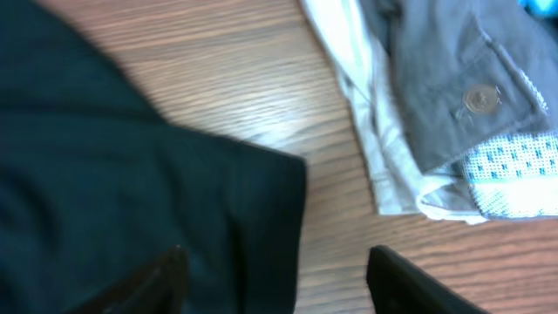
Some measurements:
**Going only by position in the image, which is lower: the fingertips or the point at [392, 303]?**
the point at [392, 303]

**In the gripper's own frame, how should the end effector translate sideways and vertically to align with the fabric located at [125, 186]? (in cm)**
left 12.9 and down 5.1

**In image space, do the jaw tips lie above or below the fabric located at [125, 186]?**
below

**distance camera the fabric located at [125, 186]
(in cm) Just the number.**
23.8

